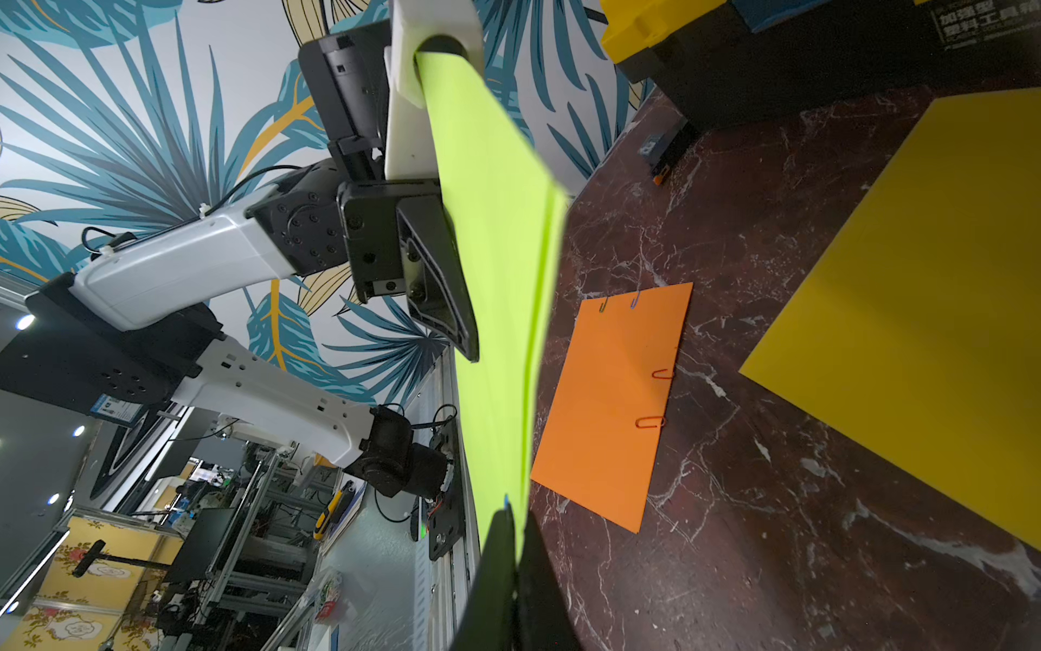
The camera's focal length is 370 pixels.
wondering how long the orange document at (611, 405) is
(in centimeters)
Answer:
21.0 centimetres
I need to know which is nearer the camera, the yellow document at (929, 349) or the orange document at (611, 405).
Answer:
The yellow document
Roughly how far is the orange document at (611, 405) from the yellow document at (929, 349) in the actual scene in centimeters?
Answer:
21.6 centimetres
